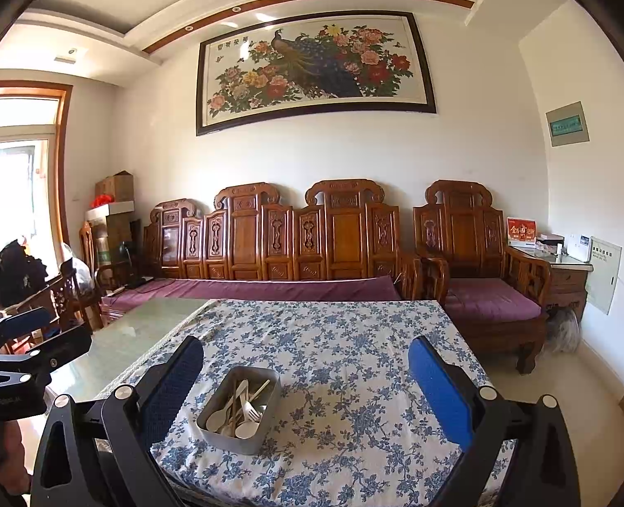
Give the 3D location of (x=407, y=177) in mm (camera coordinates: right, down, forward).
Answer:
(639, -515, 1574)

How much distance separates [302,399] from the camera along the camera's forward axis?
487 millimetres

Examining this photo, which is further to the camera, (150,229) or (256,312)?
(150,229)

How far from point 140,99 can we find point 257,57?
1302mm

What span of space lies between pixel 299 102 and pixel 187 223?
1.255 metres

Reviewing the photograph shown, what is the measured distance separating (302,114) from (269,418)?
1759mm

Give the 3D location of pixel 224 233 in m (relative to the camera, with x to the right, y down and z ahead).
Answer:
(-0.637, -0.150, 1.789)

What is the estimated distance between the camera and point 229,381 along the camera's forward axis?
0.499 m

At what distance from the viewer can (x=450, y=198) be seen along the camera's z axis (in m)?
1.498

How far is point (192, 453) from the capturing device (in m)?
0.320

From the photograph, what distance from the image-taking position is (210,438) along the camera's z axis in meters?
0.338

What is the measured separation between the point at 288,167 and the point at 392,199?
2.436ft

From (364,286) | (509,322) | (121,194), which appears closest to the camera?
(509,322)

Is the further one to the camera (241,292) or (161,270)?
(161,270)

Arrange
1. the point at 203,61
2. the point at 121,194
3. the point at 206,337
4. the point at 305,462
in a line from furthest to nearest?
the point at 121,194 → the point at 203,61 → the point at 206,337 → the point at 305,462

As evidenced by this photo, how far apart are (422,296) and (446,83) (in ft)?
5.109

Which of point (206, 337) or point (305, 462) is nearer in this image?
point (305, 462)

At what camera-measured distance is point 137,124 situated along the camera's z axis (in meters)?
1.821

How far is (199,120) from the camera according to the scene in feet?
5.614

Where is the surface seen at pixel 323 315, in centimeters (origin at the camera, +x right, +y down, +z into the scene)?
(4.4, 22.2, 89.6)

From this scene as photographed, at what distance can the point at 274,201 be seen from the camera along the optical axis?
5.648 feet

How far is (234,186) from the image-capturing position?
1755 millimetres

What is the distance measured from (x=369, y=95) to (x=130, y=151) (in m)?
2.215
